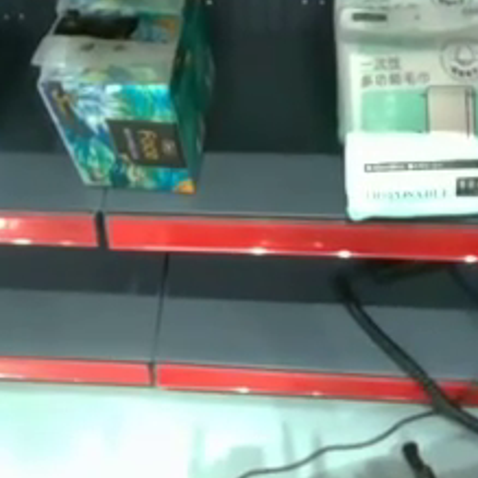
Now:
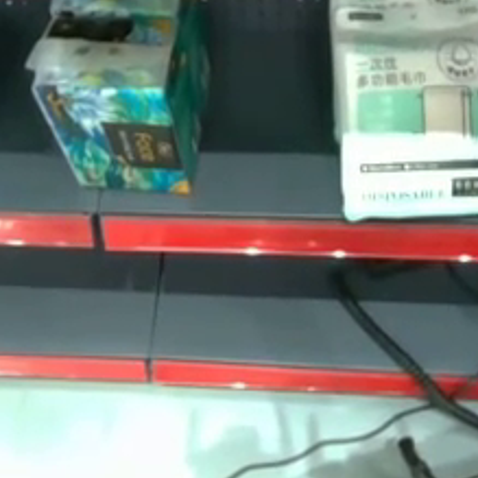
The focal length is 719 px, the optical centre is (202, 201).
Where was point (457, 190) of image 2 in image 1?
[461, 190]
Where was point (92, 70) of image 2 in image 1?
[97, 67]
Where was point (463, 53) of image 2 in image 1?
[467, 53]
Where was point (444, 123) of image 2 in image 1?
[448, 122]
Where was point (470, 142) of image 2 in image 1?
[474, 142]
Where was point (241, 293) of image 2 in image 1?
[245, 297]
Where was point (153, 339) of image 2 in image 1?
[157, 342]
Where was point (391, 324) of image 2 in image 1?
[396, 329]
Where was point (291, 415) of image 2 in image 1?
[294, 421]
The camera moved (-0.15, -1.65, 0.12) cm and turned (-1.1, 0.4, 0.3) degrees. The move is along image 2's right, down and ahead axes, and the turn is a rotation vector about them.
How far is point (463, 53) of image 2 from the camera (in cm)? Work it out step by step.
Same point in image 1: (467, 53)
Lens distortion: small
Corrected for the turn = (467, 53) rotated by (1.1, -0.4, -0.3) degrees = (462, 38)
Disparity in y = 38 − 53 = -15 px
Pixels from centre = 38 − 201 = -163 px
Depth = (focal length × move down − pixels from centre × move ahead) / disparity = (719 × (-1.65) − (-163) × 0.12) / (-15) = (-1186.35 − (-19.56)) / (-15) = -1166.79 / (-15) = 77.8 cm
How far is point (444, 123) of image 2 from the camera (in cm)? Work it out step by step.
Same point in image 1: (448, 122)
Lens distortion: small
Corrected for the turn = (448, 122) rotated by (1.1, -0.4, -0.3) degrees = (443, 107)
Disparity in y = 107 − 123 = -16 px
Pixels from centre = 107 − 201 = -94 px
Depth = (focal length × move down − pixels from centre × move ahead) / disparity = (719 × (-1.65) − (-94) × 0.12) / (-16) = (-1186.35 − (-11.28)) / (-16) = -1175.07 / (-16) = 73.4 cm
